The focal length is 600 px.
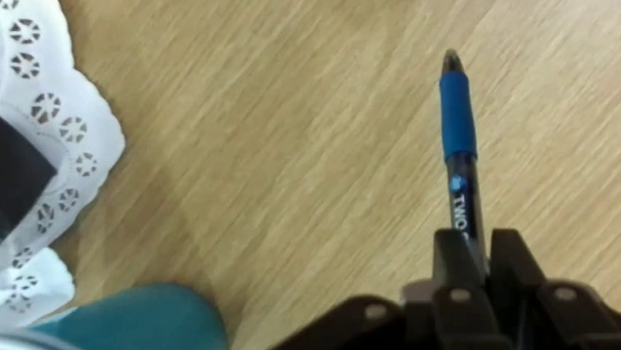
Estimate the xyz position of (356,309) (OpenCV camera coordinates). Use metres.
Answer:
(0.009, 0.027, 0.119)

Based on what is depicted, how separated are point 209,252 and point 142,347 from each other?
3.18 inches

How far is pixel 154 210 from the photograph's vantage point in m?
0.289

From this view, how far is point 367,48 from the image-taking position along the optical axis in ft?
0.867

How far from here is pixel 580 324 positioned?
0.362 ft

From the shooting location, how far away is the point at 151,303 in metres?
0.252

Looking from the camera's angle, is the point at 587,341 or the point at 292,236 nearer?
the point at 587,341

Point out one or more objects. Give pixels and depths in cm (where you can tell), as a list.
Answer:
- cup (165,341): 22.8 cm
- pen (457,115)

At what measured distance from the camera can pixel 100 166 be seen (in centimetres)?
28.4

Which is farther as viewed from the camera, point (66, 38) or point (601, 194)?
point (66, 38)

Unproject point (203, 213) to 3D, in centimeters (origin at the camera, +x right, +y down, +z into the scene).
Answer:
(-5.0, 1.8, 28.6)

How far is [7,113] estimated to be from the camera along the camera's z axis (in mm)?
285

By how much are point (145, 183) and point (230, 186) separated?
0.131 feet

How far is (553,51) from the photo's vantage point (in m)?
0.253

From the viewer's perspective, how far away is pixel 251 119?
0.276 metres

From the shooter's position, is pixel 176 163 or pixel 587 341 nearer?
pixel 587 341

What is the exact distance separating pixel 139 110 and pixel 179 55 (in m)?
0.032

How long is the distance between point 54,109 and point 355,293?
16.0 centimetres
